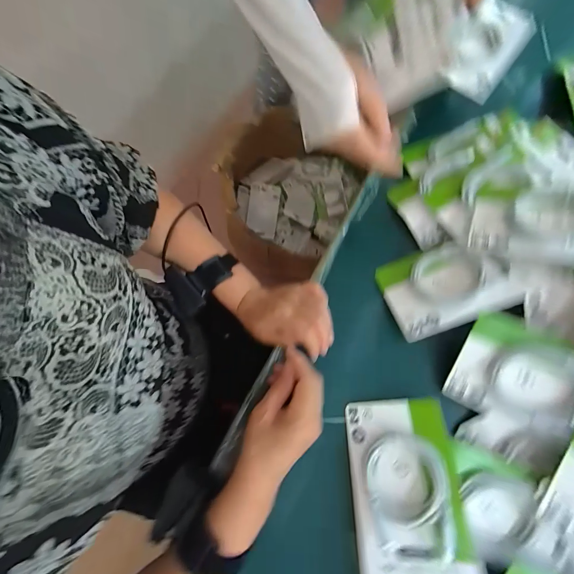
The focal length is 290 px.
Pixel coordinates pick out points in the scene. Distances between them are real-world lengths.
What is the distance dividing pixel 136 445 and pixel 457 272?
1.233 ft

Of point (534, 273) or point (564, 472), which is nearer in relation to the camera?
point (564, 472)

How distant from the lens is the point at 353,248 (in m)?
0.459

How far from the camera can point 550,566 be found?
10.67 inches

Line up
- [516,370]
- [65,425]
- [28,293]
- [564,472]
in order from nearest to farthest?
[28,293]
[65,425]
[564,472]
[516,370]

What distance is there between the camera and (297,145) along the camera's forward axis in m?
0.994

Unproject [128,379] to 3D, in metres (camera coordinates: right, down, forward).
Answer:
(-0.141, 0.082, 0.254)

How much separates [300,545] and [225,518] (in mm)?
386

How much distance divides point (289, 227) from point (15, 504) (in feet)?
3.012

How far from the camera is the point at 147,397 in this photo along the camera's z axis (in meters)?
0.269

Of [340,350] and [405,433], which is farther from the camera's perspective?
[340,350]

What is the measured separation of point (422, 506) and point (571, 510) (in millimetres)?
125

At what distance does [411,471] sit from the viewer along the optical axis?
0.291 m

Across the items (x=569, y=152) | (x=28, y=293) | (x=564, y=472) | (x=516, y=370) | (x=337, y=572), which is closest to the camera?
(x=28, y=293)

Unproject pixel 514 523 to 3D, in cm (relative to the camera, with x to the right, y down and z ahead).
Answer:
(22.5, 23.4, 28.2)

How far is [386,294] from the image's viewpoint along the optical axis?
1.194ft

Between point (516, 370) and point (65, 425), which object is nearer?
point (65, 425)

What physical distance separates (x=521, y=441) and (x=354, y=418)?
0.168 meters

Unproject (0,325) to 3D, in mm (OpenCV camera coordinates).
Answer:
(-167, 23, 167)

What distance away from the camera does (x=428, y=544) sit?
270mm

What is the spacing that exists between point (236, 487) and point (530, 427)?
30.2 cm

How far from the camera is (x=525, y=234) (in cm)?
31.1

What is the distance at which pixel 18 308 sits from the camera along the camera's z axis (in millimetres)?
174
